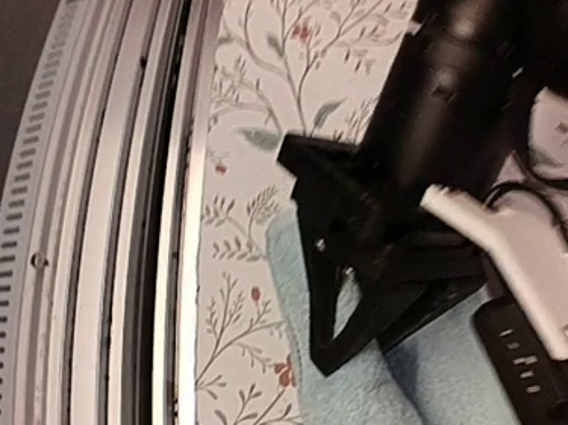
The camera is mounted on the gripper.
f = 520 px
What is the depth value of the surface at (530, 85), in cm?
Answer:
about 16.5 cm
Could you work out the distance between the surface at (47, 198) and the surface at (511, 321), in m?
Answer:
about 0.327 m
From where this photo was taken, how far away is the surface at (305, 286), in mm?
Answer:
about 272 mm
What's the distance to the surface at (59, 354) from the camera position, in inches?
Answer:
about 12.2 in
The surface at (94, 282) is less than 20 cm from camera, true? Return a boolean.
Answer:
false
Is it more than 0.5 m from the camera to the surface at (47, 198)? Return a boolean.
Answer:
false
